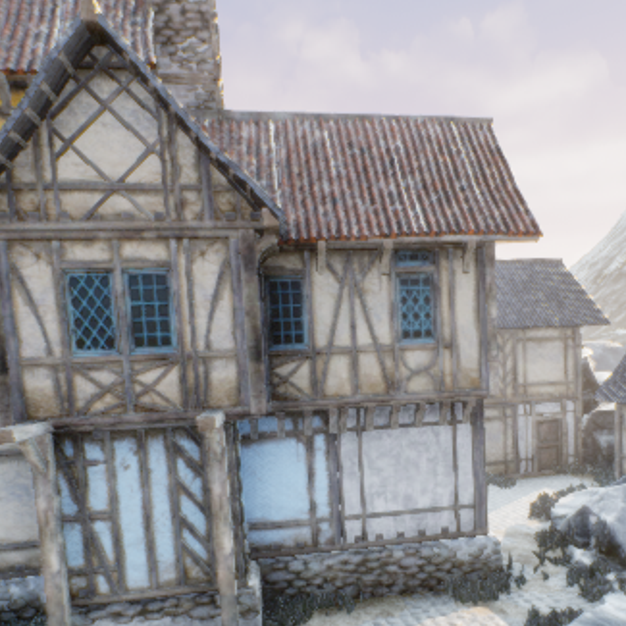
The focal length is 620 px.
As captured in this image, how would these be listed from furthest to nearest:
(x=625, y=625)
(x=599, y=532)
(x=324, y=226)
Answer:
(x=599, y=532) → (x=324, y=226) → (x=625, y=625)

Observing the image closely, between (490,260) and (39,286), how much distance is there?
7.89 metres

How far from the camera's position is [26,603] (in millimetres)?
11768

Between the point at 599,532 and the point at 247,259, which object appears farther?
the point at 599,532

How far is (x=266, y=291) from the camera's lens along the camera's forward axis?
11719 mm

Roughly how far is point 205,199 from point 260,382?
3.02m

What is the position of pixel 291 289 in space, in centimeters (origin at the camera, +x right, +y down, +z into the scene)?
(-33, -35, 1176)

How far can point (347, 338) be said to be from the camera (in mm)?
11738

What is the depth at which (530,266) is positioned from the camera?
26288mm

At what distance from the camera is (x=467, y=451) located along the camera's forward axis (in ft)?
40.3

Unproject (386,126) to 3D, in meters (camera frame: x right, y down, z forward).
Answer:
(1.66, -3.88, 14.09)

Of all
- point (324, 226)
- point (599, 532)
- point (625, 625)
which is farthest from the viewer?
point (599, 532)

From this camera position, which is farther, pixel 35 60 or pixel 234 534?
pixel 35 60

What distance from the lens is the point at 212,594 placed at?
1020cm

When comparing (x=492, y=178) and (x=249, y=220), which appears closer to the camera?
(x=249, y=220)

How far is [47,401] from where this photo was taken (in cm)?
1017

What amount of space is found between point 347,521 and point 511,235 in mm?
6433

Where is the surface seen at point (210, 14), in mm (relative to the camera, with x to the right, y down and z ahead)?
(-1924, -5837, 14148)

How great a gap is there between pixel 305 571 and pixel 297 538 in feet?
2.18

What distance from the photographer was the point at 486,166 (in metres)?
13.3

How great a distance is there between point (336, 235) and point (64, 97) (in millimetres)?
4588

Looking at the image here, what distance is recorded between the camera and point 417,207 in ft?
39.8

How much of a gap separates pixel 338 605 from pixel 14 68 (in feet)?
36.5
